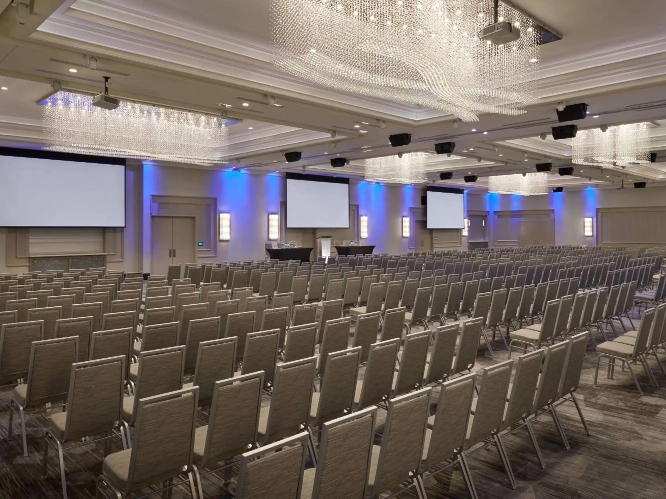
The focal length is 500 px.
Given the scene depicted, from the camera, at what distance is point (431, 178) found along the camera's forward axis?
74.6 feet

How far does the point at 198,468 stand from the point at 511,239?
1227 inches

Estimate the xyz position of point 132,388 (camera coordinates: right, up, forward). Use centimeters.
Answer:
(-172, -119, 427)

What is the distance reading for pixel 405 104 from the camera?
9308mm

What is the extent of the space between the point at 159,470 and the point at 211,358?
1198mm

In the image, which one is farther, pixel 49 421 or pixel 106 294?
pixel 106 294

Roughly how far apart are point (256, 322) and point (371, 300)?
91.0 inches

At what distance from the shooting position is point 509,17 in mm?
5973

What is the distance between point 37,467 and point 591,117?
1020 cm

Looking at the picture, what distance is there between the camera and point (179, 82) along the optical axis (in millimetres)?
7313

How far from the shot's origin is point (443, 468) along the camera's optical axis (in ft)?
9.37

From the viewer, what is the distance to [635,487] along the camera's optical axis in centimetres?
319

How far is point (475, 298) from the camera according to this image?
7527 millimetres

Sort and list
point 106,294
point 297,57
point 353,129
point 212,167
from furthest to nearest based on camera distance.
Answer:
point 212,167, point 353,129, point 106,294, point 297,57

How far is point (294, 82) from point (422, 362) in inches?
223

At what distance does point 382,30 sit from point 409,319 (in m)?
3.74

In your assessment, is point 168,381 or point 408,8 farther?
point 408,8

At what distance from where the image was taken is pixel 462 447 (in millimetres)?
2937

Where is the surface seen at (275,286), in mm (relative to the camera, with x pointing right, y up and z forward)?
(-1121, -721, 9676)

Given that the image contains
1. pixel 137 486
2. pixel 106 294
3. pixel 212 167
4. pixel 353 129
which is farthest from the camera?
pixel 212 167

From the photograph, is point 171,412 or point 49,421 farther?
point 49,421

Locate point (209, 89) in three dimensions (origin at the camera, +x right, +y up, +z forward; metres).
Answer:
(-1.90, 2.47, 7.67)

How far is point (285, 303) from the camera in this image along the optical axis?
6.48 meters
